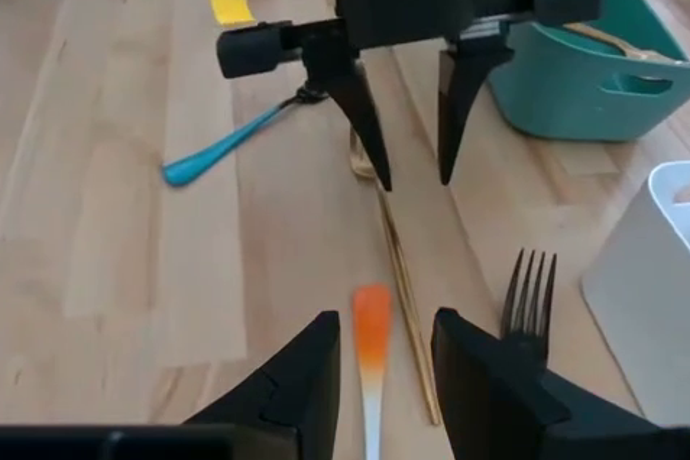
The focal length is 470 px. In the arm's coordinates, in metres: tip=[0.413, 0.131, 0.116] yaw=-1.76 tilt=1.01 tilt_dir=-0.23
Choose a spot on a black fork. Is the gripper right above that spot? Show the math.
Black fork: pixel (530, 294)
Spot straight below the gripper: (350, 458)
Gap right in the image ≈ 0.106 m
Gap up in the image ≈ 0.092 m
Image right, in the arm's axes = (cos(yaw), sin(yaw)) = (cos(-1.76), sin(-1.76)) = (-0.188, -0.982)
Image up, in the arm's axes = (-sin(yaw), cos(yaw)) = (0.982, -0.188)
Move = gap right × image right + gap up × image up = 0.106 × (-0.188, -0.982) + 0.092 × (0.982, -0.188) = (0.070, -0.121) m
Target = tip + move = (0.413, 0.131) + (0.070, -0.121) = (0.483, 0.010) m
Distance to move = √(0.070² + (-0.121)²) = 0.140 m
Lined up (within 0.02 m)? 0.140 ≥ 0.02, so no
